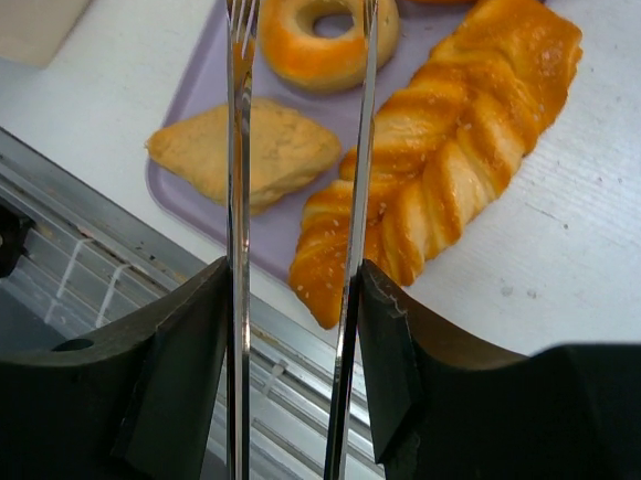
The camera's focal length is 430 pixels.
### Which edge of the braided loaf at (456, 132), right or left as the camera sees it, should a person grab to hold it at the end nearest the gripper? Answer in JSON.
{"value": "left"}

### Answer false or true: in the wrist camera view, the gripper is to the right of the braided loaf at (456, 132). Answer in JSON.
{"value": "false"}

